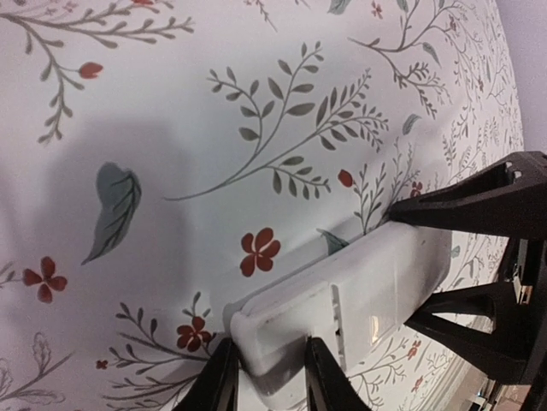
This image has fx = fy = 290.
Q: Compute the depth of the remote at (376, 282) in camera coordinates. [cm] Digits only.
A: 10.8
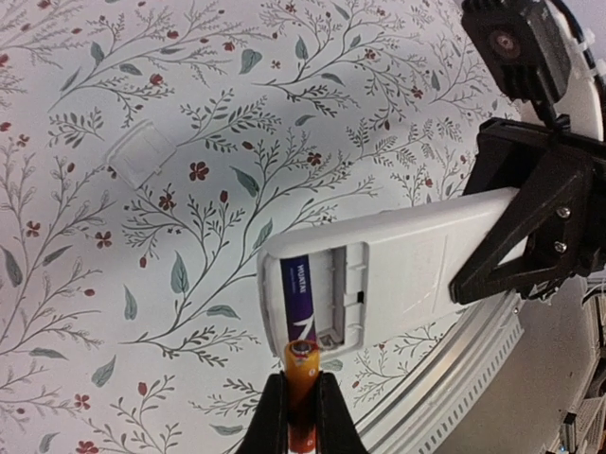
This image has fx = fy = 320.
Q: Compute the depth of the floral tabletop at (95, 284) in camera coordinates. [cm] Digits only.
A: 20.7
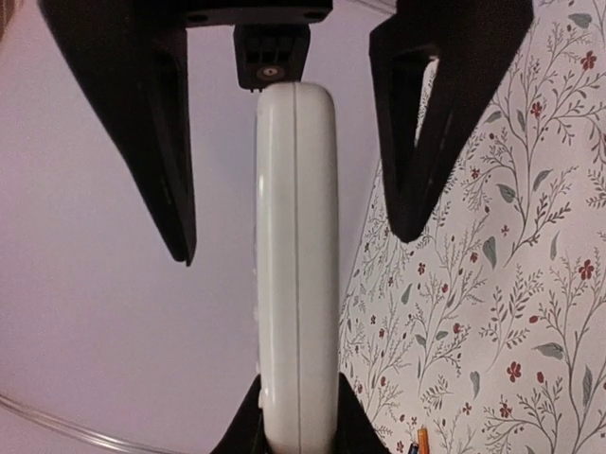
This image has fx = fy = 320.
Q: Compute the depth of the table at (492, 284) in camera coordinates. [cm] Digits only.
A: 27.0
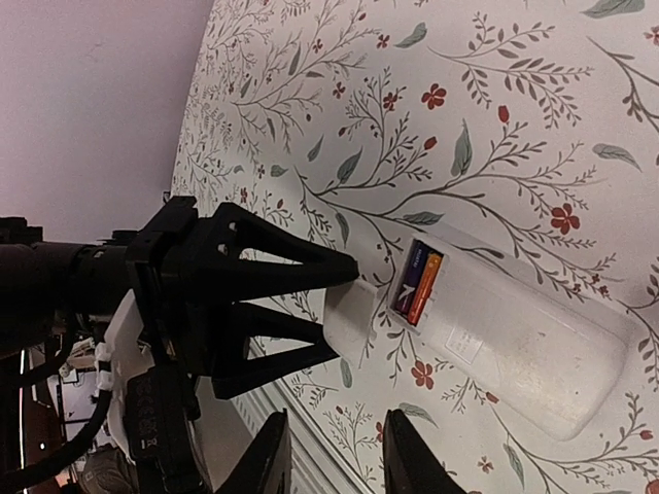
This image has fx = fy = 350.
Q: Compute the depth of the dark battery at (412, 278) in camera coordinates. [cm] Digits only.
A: 19.3
